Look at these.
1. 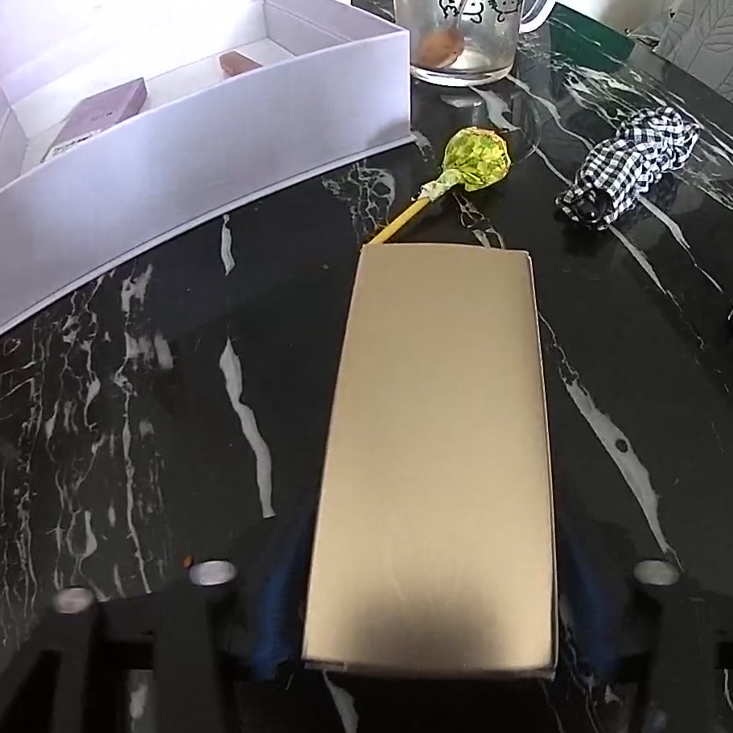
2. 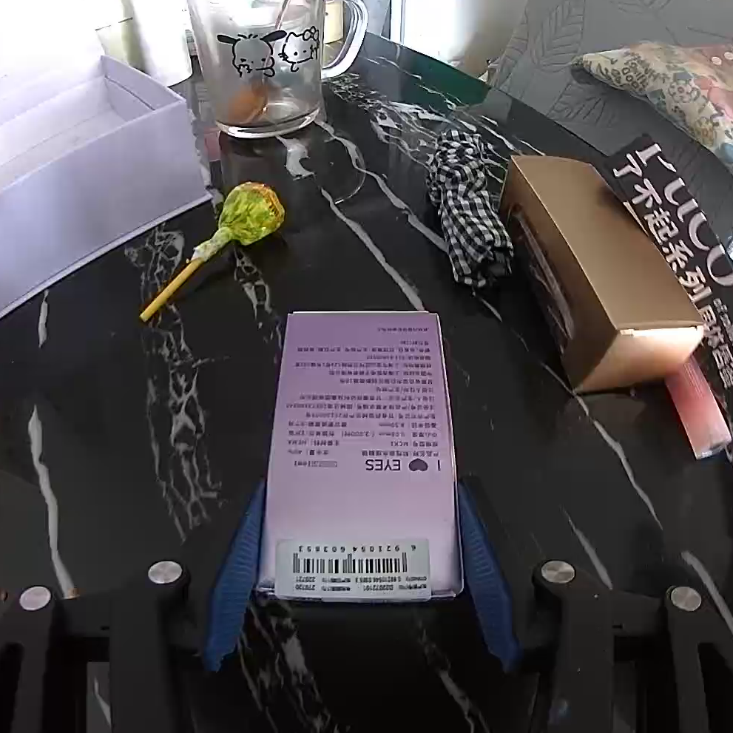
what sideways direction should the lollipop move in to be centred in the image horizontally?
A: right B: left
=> A: right
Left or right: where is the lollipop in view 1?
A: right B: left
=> A: right
